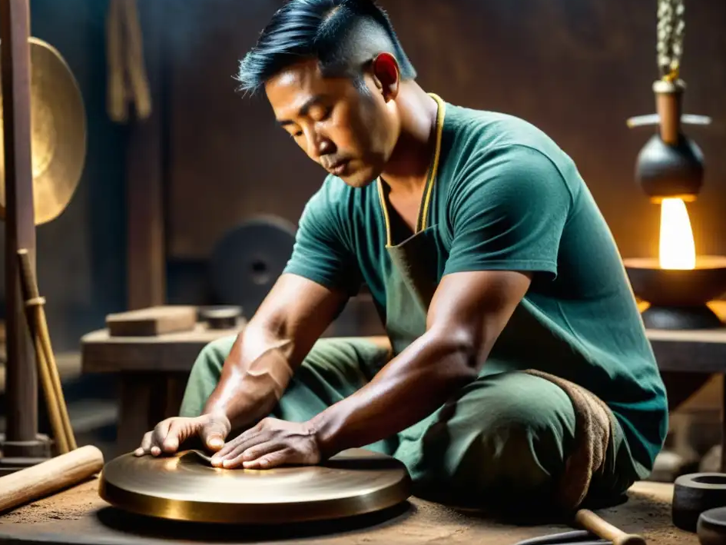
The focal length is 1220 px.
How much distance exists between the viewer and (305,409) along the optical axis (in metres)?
3.76

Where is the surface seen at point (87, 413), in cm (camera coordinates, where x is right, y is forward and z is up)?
(-159, 702, -81)

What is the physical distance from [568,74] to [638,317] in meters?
3.60

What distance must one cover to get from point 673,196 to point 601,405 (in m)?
2.40

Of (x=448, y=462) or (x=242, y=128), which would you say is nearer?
(x=448, y=462)

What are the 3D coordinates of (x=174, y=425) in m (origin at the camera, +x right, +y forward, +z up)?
(-0.54, 3.47, -0.44)

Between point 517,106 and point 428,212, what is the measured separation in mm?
3657

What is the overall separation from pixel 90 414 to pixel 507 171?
14.2 ft

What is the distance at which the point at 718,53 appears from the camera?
6776mm

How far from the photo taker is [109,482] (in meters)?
3.23

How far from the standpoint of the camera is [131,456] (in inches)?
136

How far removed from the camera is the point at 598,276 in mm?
3541

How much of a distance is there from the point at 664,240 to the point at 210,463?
295 centimetres

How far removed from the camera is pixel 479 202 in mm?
3284

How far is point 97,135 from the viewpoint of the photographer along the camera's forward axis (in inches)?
297

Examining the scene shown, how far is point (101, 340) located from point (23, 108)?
5.03ft

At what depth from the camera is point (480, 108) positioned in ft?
23.1

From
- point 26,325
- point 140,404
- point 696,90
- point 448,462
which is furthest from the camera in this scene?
point 696,90

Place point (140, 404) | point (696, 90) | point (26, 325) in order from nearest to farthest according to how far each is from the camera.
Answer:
point (26, 325), point (140, 404), point (696, 90)

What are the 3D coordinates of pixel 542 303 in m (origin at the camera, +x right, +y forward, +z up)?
(0.51, 3.50, -0.09)

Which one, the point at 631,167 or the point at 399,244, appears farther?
the point at 631,167

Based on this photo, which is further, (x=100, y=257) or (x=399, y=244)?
(x=100, y=257)

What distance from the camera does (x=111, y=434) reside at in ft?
23.0
